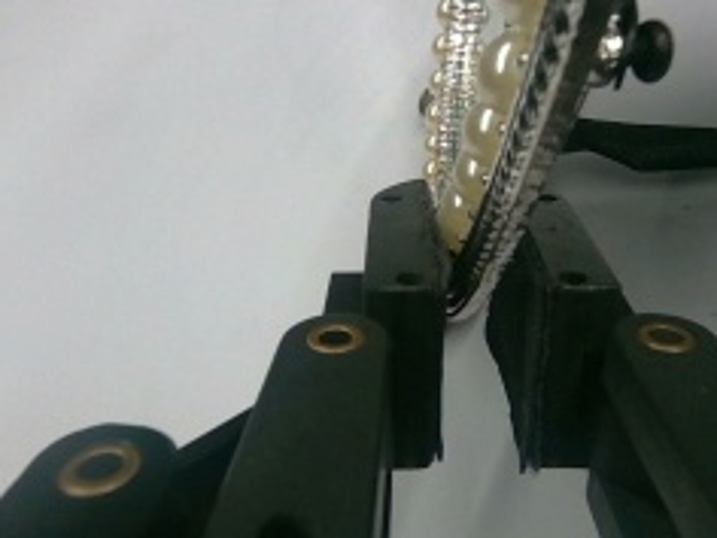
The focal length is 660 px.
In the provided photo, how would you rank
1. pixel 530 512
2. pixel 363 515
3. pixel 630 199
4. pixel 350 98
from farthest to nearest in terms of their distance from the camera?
pixel 350 98
pixel 630 199
pixel 530 512
pixel 363 515

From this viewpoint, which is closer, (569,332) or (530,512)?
(569,332)

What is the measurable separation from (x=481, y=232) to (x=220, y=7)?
7.81 inches

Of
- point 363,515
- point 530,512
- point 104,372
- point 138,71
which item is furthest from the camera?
point 138,71

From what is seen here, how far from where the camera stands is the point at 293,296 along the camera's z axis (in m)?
0.163

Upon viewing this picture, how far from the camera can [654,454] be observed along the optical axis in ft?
0.195

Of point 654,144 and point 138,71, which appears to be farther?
point 138,71

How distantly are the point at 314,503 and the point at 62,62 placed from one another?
258 mm

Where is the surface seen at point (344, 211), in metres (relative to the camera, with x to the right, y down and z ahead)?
(-0.003, -0.015, 0.172)

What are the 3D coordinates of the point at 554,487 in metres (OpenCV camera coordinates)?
(0.036, 0.040, 0.117)

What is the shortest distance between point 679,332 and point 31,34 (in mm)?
296

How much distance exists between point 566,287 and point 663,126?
9.3 cm

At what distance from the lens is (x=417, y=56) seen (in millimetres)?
195

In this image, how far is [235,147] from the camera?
0.662 feet

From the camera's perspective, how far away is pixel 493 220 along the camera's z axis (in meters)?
0.084

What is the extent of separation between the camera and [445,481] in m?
0.126

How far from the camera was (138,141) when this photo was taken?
0.221 metres

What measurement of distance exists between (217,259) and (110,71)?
0.113 meters

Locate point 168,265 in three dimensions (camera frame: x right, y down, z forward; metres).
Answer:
(-0.051, -0.001, 0.184)

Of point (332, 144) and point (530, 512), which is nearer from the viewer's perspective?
point (530, 512)

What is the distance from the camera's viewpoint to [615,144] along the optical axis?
0.148 metres

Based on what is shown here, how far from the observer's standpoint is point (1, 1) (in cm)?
32.0
